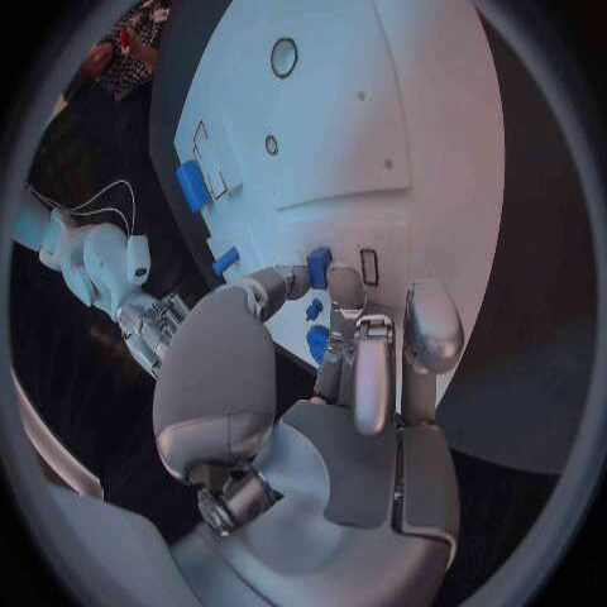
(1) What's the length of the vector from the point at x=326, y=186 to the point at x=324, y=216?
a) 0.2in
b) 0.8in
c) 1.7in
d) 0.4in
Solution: b)
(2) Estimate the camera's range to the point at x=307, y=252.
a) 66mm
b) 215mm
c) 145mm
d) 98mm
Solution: c)
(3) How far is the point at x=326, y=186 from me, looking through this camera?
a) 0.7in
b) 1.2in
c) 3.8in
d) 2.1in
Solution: c)
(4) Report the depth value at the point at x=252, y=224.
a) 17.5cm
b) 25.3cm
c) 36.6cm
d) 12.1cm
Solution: a)
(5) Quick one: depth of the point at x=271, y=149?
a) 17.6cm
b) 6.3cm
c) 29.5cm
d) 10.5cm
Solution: d)
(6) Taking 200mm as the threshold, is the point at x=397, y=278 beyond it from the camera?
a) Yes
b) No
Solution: b)
